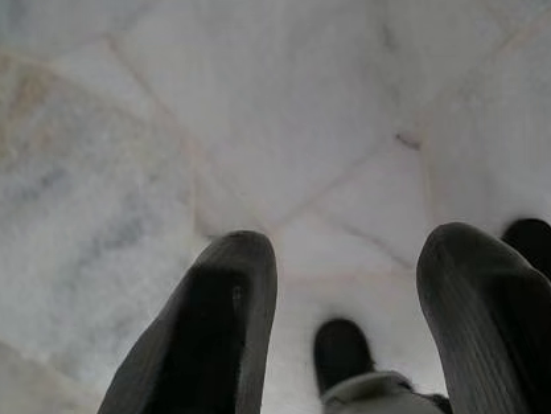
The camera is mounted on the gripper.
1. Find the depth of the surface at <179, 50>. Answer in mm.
682 millimeters.
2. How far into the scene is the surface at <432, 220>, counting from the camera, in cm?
64.8 centimeters.
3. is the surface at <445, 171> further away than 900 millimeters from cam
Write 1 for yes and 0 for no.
0
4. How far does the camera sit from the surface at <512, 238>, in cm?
63.3 centimeters.
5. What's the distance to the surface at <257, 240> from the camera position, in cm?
11.2 centimeters.
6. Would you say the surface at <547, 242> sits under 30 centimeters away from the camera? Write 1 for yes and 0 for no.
0
